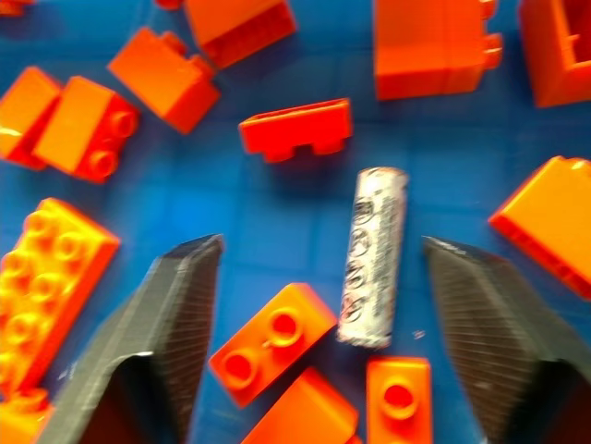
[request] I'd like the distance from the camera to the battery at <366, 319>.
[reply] 95 mm
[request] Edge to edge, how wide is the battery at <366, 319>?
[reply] 14 mm
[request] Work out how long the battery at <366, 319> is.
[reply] 47 mm
